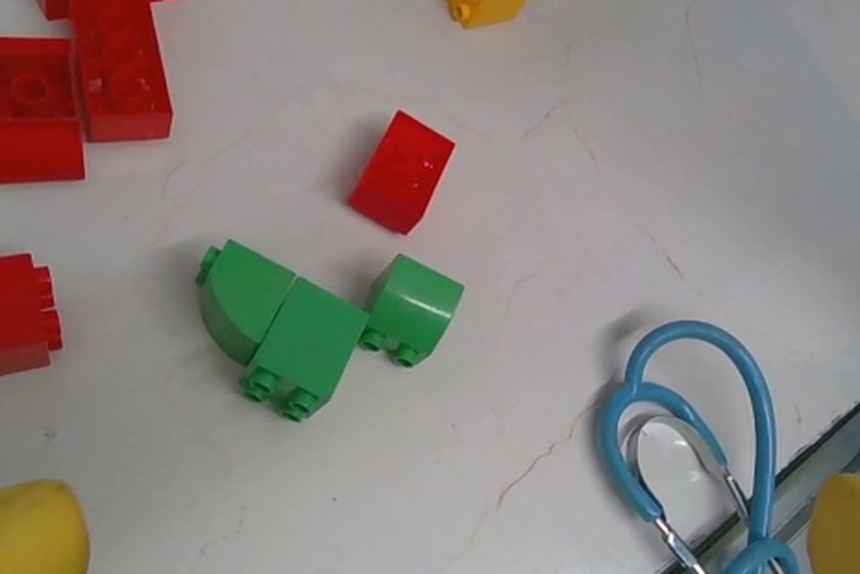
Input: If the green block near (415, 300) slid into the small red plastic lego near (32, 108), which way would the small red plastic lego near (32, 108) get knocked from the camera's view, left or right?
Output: Left
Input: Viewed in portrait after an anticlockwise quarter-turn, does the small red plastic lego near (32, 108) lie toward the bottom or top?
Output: Bottom
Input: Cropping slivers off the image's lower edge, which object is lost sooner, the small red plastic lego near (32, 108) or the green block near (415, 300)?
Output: The green block
